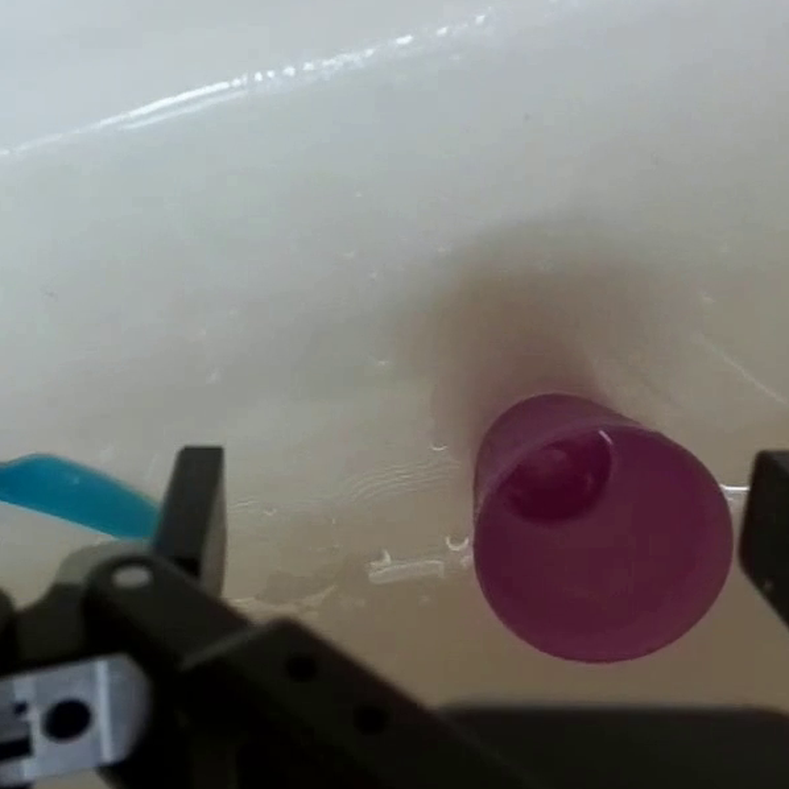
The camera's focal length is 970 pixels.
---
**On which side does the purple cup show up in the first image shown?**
Right

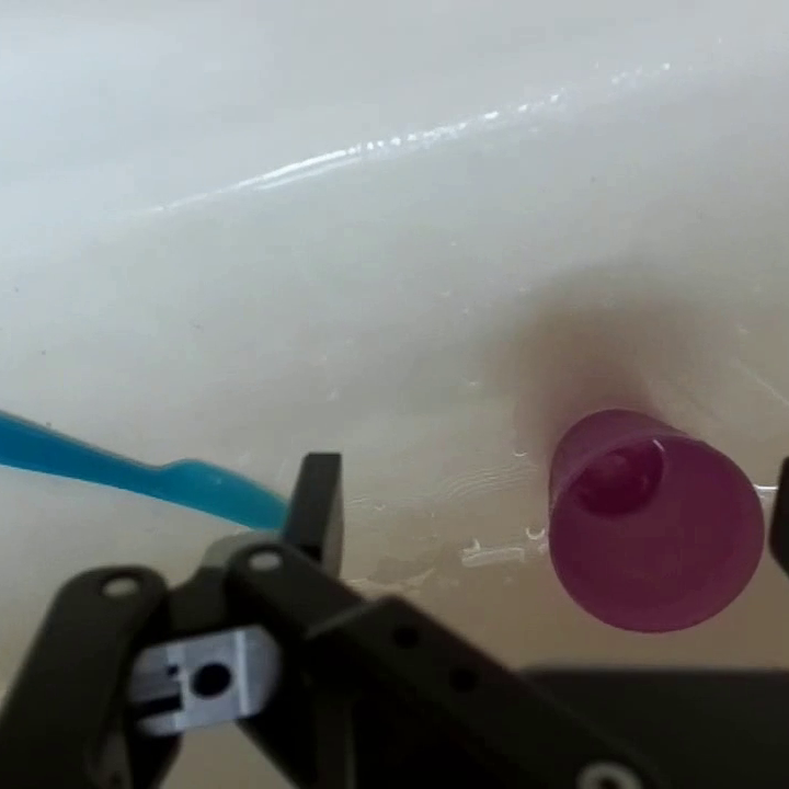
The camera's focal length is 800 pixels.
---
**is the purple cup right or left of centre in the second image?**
Right

